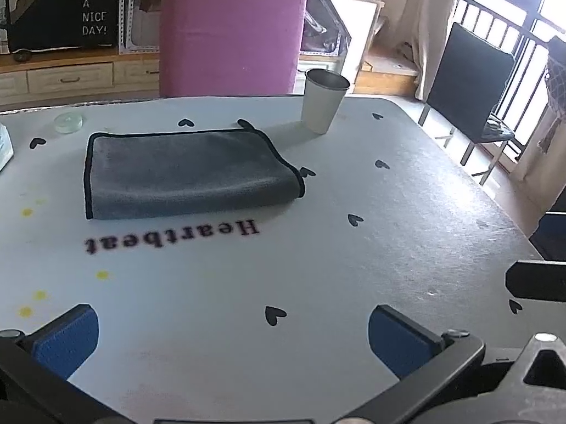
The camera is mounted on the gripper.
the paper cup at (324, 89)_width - 0.2 feet.
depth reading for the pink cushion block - 6.3 feet.
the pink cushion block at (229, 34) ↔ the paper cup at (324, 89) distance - 4.7 feet.
